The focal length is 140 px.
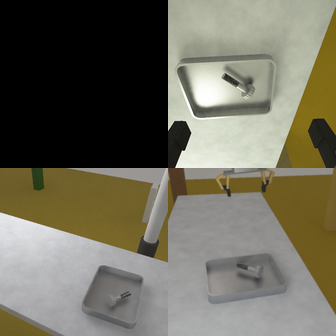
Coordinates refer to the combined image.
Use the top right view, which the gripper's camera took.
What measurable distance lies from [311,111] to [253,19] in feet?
5.278

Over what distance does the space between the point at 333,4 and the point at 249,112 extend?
12.47 inches

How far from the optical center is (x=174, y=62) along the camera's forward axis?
30.4 cm

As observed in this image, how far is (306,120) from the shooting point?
5.689ft

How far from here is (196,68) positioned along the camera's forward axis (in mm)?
313

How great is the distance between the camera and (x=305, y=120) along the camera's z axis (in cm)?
173.6

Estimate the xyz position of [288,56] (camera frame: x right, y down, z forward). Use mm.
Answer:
(85, -65, 320)

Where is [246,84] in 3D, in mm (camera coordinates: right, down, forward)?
(-15, 1, 354)

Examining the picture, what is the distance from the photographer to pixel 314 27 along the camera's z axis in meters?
0.286

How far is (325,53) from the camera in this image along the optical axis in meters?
1.196

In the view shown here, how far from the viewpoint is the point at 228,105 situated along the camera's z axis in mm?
393

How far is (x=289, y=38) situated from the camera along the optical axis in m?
0.295

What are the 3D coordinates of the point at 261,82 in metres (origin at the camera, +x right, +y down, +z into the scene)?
(0.023, -0.005, 0.353)

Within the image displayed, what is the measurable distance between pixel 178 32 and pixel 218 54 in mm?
88

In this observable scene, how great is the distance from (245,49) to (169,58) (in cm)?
17.1

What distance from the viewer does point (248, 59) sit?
0.944 ft
